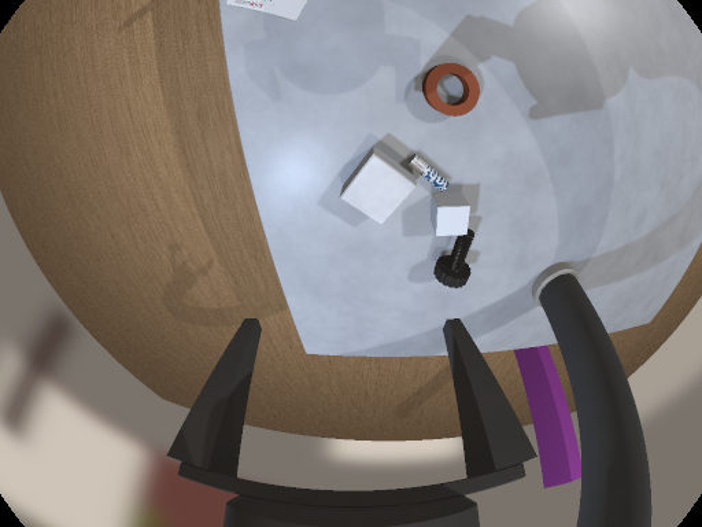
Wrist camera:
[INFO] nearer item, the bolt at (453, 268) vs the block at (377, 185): the block
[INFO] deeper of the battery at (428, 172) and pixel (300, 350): pixel (300, 350)
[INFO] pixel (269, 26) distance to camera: 6.8 inches
